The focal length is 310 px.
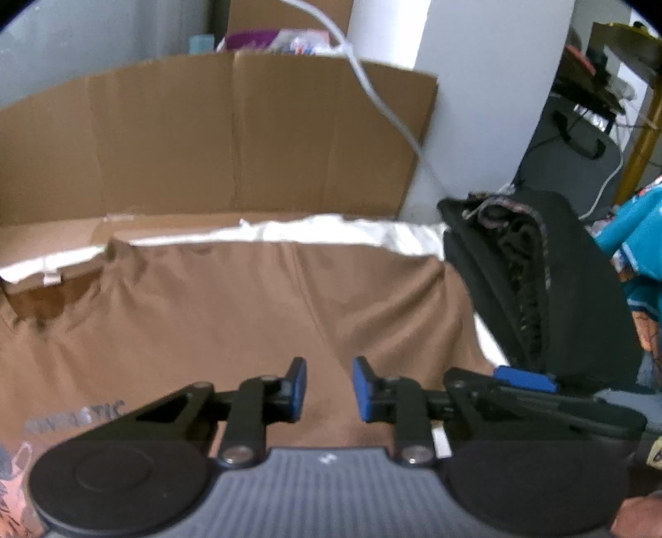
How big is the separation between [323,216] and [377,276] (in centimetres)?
10.5

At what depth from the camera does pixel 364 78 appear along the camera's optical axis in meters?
0.27

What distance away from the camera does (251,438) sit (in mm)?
66

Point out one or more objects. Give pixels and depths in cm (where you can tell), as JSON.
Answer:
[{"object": "white cable", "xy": [372, 91]}, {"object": "teal cloth", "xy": [637, 240]}, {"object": "white sheet", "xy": [331, 232], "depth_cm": 34.0}, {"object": "brown T-shirt", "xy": [207, 311], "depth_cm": 25.2}]

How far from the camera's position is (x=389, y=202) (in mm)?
410

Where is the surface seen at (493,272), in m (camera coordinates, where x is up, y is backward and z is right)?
(0.017, -0.302, 0.177)

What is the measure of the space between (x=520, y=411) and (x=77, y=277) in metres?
0.37

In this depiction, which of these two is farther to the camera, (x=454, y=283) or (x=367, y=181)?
(x=367, y=181)

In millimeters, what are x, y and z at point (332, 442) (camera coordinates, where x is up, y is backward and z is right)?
(-103, -190, 1)

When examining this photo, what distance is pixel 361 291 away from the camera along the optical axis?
0.29 metres

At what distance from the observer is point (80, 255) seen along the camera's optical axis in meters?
0.28

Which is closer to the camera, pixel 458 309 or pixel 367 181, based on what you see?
pixel 458 309

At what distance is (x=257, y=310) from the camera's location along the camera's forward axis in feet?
0.85

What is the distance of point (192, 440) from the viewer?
0.216 ft

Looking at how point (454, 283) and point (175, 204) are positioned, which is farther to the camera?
point (175, 204)

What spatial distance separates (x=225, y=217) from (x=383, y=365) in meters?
0.28

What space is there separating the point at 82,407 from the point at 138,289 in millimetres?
126

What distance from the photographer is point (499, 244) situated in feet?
0.93
